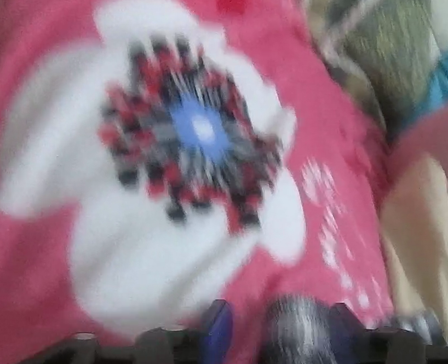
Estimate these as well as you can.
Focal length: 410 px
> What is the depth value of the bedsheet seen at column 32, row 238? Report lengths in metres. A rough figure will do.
0.14 m
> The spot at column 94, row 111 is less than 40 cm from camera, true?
Yes
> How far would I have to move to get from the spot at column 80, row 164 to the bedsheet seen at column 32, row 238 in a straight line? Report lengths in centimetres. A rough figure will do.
4 cm
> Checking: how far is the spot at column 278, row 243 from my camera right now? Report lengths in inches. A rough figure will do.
9 in
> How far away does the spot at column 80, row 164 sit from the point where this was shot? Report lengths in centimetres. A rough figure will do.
16 cm
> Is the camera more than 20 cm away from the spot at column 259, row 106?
Yes
